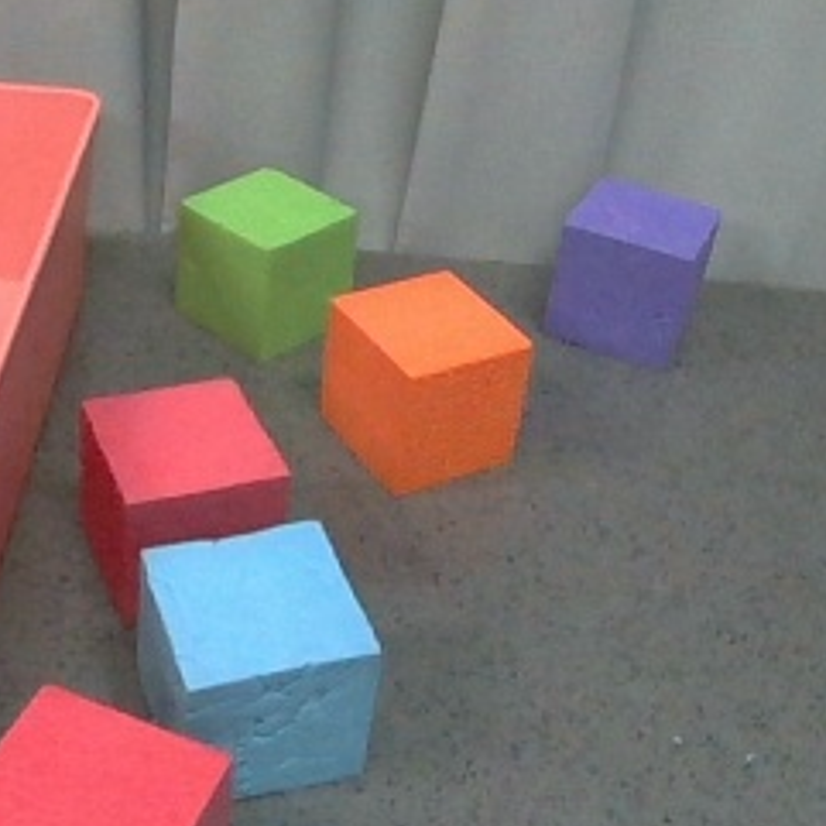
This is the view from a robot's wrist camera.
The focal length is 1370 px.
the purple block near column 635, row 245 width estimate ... 65mm
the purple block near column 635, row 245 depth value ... 620mm
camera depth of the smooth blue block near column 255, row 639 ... 406mm
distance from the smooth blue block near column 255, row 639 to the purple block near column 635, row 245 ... 310mm
